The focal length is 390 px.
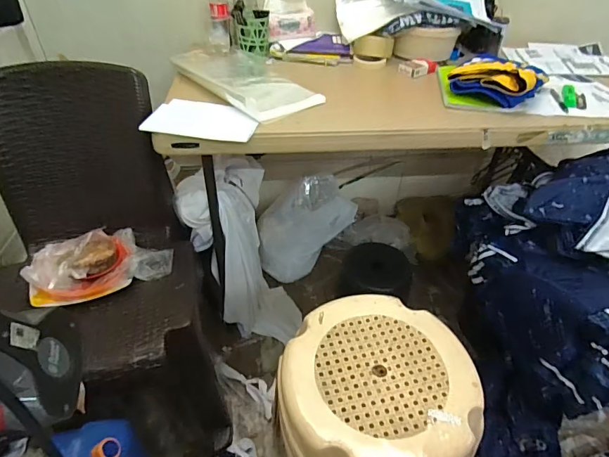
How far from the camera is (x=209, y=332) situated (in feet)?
4.63

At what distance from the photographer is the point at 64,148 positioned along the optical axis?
34.93 inches

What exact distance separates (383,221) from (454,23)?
2.291 ft

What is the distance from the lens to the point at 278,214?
4.497 ft

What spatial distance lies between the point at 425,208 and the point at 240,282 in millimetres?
843

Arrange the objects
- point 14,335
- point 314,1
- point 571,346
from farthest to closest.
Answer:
point 314,1
point 571,346
point 14,335

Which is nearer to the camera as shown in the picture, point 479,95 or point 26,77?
point 26,77

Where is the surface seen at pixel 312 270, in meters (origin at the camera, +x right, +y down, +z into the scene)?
(0.030, 0.157, 1.478)

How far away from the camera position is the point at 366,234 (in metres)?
1.55

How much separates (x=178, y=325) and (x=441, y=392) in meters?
0.51

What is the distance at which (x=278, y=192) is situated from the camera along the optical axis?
4.474 feet

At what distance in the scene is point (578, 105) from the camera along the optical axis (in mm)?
903

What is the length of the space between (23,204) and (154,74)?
0.53m

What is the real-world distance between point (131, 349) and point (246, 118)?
0.51 m

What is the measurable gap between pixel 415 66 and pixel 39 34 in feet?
3.47

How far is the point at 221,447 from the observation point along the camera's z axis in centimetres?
99.8

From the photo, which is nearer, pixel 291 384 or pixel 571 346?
pixel 291 384

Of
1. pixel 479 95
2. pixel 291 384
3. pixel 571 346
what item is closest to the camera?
pixel 291 384

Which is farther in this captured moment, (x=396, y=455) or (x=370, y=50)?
(x=370, y=50)

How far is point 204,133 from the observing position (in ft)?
2.55

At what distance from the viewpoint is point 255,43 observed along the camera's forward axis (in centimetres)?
108.3

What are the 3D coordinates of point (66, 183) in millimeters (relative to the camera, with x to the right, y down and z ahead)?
(-558, -105, 924)

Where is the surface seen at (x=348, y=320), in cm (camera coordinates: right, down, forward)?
(7.9, 16.7, 71.3)
